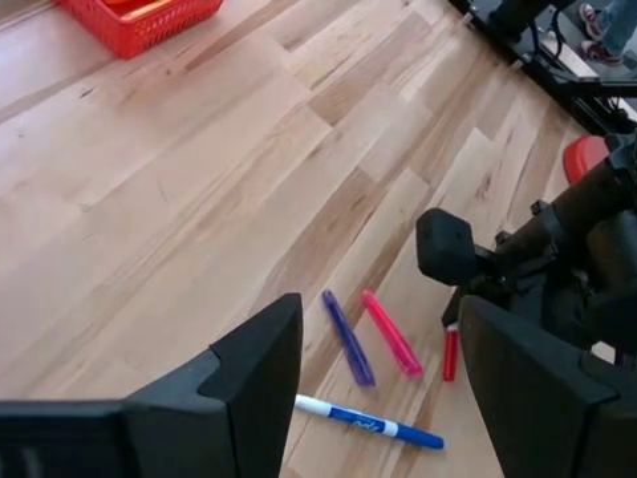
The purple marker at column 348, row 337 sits thirty-six centimetres from the camera.
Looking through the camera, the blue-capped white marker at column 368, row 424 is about thirty-four centimetres away.
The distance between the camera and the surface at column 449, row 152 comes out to fifty-two centimetres.
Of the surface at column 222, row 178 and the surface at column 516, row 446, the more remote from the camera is the surface at column 222, row 178.
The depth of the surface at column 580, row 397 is six centimetres.
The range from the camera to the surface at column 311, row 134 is forty-four centimetres.
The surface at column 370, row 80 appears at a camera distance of fifty-two centimetres.
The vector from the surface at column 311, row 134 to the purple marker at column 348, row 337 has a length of twenty-one centimetres.
